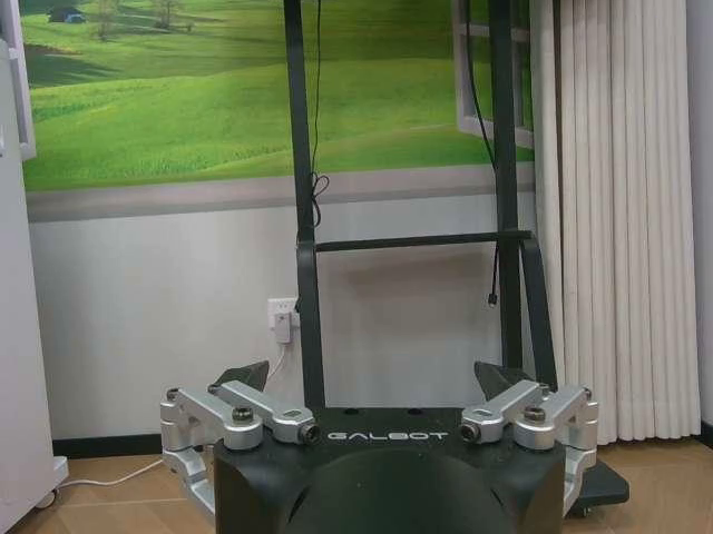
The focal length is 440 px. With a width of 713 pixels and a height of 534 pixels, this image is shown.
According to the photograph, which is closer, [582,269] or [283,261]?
[582,269]

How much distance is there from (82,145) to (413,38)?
0.953m

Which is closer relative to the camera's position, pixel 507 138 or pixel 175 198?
pixel 507 138

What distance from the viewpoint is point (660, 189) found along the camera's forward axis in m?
1.073

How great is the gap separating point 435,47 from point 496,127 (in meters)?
0.296

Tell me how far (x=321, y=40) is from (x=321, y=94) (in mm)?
142

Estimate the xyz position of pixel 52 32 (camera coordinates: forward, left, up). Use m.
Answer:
(1.161, 0.804, 0.638)

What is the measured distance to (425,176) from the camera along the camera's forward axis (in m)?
1.214

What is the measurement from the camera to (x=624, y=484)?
0.834 meters

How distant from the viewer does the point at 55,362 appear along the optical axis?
4.035 feet

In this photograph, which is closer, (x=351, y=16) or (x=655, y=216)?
(x=655, y=216)

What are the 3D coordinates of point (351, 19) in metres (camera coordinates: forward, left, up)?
(1.173, 0.001, 0.680)

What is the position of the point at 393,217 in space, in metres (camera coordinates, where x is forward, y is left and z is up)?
(1.221, -0.117, 0.146)

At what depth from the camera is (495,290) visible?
120.6 cm

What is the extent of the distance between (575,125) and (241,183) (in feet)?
2.871

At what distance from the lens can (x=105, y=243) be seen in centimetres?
120.8

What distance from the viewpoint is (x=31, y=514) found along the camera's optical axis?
99.4 centimetres

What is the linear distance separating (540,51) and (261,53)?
2.373ft

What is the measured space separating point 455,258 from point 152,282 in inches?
33.66

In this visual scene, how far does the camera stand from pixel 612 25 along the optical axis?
3.453 feet

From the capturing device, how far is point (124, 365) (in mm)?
1237
